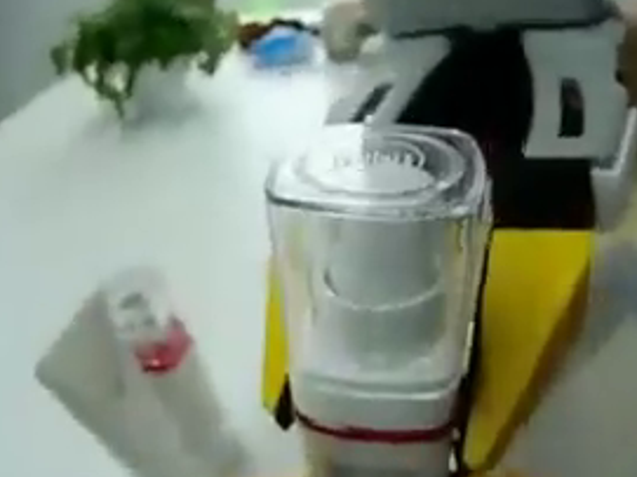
(1) Is distance camera to the point at column 43, row 130 smaller than 2000 mm?
a) Yes b) No
Solution: a) Yes
(2) Is distance camera to the point at column 602, row 170 smaller than 140 mm?
a) No b) Yes
Solution: b) Yes
(3) Is distance camera to the point at column 99, row 400 smaller than 500 mm?
a) Yes b) No
Solution: a) Yes
(4) Is distance camera to the point at column 15, row 240 smaller than 400 mm?
a) Yes b) No
Solution: b) No
(5) Is distance camera to the point at column 381, row 344 smaller than 26 mm?
a) No b) Yes
Solution: a) No
